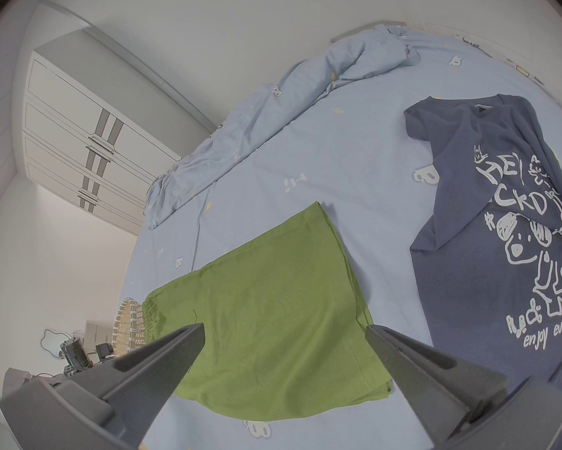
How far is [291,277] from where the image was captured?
0.231 meters

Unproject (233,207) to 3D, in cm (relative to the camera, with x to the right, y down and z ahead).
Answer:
(-11.4, -4.3, 42.6)

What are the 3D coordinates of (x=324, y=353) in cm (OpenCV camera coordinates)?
(4.5, 13.1, 15.3)

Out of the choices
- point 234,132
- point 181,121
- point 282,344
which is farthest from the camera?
point 181,121

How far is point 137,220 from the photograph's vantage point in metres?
1.694

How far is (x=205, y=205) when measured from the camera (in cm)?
53.6

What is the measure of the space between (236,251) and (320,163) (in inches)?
8.80

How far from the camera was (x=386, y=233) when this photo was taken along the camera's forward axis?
0.200 m

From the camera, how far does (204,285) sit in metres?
0.309

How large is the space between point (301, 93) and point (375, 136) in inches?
11.84

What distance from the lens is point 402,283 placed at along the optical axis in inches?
6.45

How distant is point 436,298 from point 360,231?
12.0cm

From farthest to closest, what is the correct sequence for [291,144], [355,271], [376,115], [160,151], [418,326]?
[160,151] → [291,144] → [376,115] → [355,271] → [418,326]

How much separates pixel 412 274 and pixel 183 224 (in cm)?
65.0

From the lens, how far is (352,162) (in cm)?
28.2

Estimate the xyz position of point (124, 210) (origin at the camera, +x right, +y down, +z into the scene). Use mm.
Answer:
(-1676, -187, 1530)

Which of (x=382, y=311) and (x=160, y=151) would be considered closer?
(x=382, y=311)

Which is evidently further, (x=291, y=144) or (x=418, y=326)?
(x=291, y=144)

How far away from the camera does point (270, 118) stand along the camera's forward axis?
48.5 centimetres

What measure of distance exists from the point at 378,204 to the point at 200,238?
42.2 cm

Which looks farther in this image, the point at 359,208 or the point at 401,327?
the point at 359,208

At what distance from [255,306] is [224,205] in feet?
0.978

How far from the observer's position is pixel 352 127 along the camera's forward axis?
324mm
